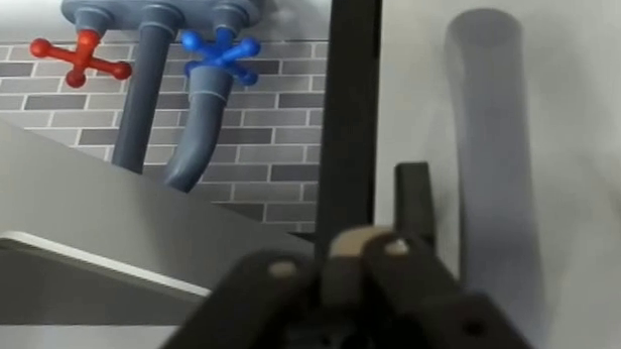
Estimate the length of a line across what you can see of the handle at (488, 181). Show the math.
Physical size: about 1.5 cm
Opposite edges: (458, 184), (531, 177)
Size in the image = sqrt((531 - 458)^2 + (184 - 177)^2) = 73 px
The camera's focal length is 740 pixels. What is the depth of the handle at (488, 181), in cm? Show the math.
Distance from the camera = focal length * physical size / size in the image = 740 * 1.5 / 73 = 15.2 cm
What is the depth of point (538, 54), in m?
0.20
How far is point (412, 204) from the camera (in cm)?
14.4
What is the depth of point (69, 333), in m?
0.44
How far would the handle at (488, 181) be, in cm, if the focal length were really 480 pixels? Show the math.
Distance from the camera = focal length * physical size / size in the image = 480 * 1.5 / 73 = 9.9 cm
